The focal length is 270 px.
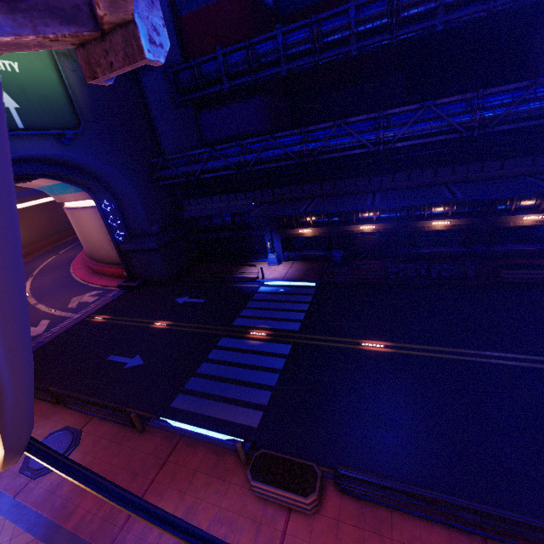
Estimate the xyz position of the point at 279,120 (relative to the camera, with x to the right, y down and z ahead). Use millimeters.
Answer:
(679, -14259, 25562)

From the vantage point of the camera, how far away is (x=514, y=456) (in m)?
8.63

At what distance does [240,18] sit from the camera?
21750mm

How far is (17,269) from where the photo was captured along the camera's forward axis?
2.25 feet

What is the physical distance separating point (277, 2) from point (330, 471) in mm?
37419

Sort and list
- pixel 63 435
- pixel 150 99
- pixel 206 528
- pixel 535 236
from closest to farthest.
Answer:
pixel 206 528, pixel 63 435, pixel 535 236, pixel 150 99

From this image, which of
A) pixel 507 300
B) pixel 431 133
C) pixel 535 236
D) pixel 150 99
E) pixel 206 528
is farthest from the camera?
pixel 150 99

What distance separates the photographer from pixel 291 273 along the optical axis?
75.3 ft

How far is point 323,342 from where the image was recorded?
49.1ft

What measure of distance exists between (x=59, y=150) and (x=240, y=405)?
63.4 ft

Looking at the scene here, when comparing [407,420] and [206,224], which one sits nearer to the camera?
[407,420]

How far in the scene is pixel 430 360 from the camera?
12.6 meters

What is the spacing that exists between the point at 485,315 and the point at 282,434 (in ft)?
40.7

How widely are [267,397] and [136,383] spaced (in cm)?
741

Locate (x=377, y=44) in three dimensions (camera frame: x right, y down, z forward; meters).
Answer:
(7.26, -15.60, 18.66)

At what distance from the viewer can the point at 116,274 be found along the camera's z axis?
29.4 meters

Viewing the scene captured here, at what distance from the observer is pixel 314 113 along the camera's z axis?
29.0 metres

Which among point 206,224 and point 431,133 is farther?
point 206,224

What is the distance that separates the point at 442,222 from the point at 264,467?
19.0 meters

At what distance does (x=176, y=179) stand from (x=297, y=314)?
16.1 m

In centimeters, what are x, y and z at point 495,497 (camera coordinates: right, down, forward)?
(642, 649, 783)

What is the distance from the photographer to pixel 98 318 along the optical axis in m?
22.1
